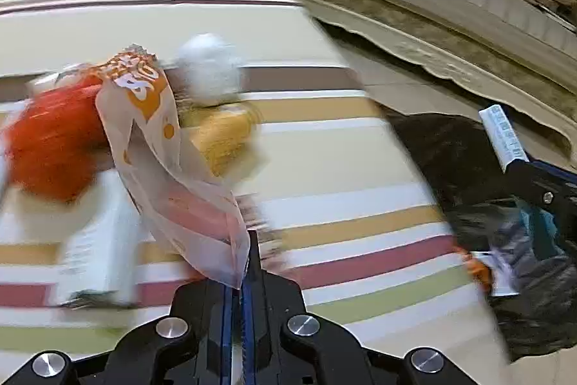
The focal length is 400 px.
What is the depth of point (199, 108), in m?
0.24
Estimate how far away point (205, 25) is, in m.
0.33
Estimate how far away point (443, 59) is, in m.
1.43
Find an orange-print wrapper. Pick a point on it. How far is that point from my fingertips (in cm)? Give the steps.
Where the fingertips would meet: pixel (235, 254), depth ≈ 13.1 cm
Orange-print wrapper: pixel (189, 207), depth ≈ 10.5 cm
Ahead = object depth − fingertip depth = 10.5 − 13.1 = -2.6 cm
Right of the fingertips ≈ -1.2 cm
Down from the fingertips ≈ -2.0 cm
Distance = √(ahead² + right² + down²) = √((-2.6)² + (-1.2)² + (-2.0)²) = 3.5 cm
